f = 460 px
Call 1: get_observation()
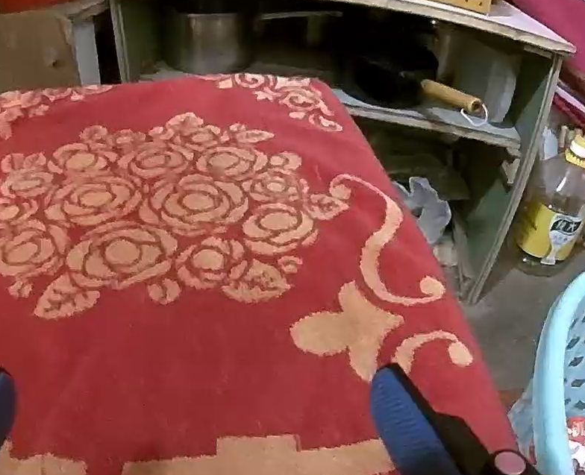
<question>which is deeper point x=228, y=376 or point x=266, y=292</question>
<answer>point x=266, y=292</answer>
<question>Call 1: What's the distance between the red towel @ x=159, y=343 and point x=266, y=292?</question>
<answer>5.7 cm</answer>
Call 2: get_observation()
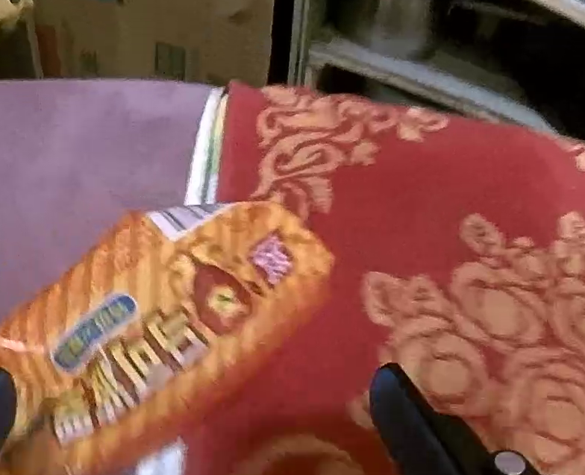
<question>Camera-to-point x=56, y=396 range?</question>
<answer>10.6 cm</answer>
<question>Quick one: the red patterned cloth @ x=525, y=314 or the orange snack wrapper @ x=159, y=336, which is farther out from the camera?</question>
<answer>the red patterned cloth</answer>
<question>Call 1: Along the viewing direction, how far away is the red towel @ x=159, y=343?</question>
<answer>19.0 cm</answer>
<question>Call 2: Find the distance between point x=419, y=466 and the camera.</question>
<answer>8.8 cm</answer>
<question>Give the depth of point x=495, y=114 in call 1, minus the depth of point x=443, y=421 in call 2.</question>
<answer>63.2 cm</answer>
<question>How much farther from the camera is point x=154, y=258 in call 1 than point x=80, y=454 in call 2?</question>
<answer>12.8 cm</answer>
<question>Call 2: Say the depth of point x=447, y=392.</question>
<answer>14.8 cm</answer>
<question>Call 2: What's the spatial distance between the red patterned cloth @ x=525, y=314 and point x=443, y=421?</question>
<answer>11.1 cm</answer>
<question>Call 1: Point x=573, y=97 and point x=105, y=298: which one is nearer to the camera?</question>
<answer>point x=105, y=298</answer>
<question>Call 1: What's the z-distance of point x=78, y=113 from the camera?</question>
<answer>35.0 cm</answer>
